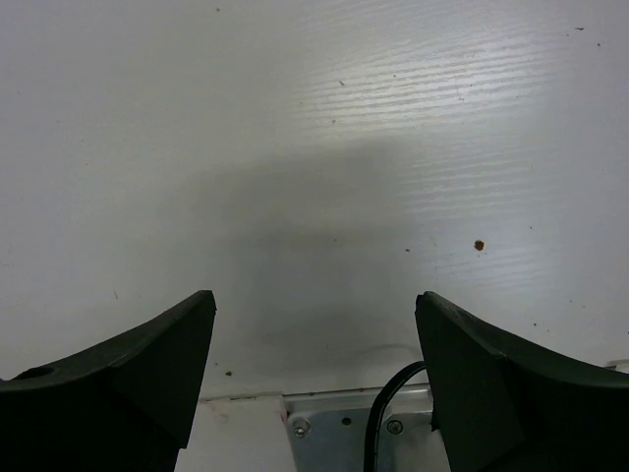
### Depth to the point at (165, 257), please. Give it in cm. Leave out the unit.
24.3

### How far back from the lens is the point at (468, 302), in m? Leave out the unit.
0.230

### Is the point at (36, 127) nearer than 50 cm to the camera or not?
Yes

